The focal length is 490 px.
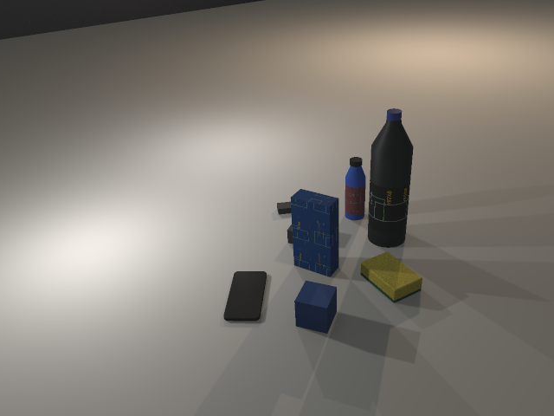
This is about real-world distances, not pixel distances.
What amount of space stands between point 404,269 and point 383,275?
1.90 inches

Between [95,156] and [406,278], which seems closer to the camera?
[406,278]

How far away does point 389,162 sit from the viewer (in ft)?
3.34

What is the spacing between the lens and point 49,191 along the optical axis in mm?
1470

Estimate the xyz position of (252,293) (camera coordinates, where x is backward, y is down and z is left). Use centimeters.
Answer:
(-100.4, 17.4, 5.0)

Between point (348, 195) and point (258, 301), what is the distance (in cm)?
37.8

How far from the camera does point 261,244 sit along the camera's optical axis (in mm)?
1166

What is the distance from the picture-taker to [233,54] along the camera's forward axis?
2.85 meters

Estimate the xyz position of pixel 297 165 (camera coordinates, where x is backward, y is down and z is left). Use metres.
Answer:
(-1.524, -0.130, -0.064)

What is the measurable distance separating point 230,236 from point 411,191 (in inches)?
20.31

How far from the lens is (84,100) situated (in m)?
2.23

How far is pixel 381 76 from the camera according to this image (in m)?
2.30

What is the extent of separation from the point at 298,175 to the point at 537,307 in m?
0.75

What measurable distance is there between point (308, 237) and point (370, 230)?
0.613 ft

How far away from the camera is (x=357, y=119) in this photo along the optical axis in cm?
184.1

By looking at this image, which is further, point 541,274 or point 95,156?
point 95,156

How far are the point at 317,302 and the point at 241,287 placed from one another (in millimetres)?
199

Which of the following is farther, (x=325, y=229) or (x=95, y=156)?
(x=95, y=156)

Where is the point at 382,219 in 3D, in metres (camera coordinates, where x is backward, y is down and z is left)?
(-1.092, 0.026, -0.235)

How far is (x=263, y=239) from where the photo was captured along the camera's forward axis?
46.63 inches

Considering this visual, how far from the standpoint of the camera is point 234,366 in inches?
33.60
